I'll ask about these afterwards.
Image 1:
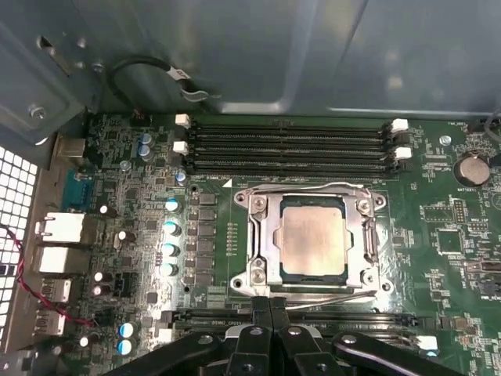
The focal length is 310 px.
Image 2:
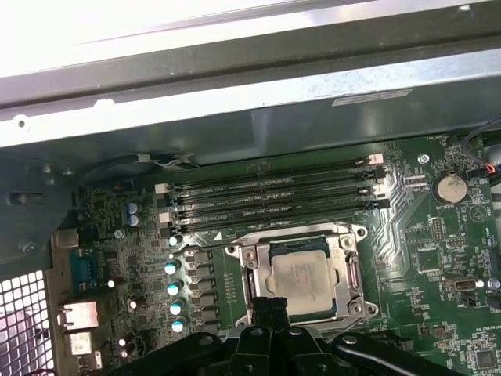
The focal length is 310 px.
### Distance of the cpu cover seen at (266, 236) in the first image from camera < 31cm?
Yes

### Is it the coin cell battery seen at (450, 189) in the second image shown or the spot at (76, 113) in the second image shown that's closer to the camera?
Between the coin cell battery seen at (450, 189) in the second image shown and the spot at (76, 113) in the second image shown, the one closer to the camera is the spot at (76, 113) in the second image shown.

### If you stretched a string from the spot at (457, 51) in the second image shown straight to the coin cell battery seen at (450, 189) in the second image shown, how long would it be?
The actual distance between the spot at (457, 51) in the second image shown and the coin cell battery seen at (450, 189) in the second image shown is close to 16.7cm.

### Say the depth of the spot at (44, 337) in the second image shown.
In camera coordinates, the spot at (44, 337) in the second image shown has a depth of 18.9cm.

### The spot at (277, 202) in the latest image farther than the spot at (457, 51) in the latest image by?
The depth of the spot at (277, 202) in the latest image minus the depth of the spot at (457, 51) in the latest image comes out to 14.8cm.

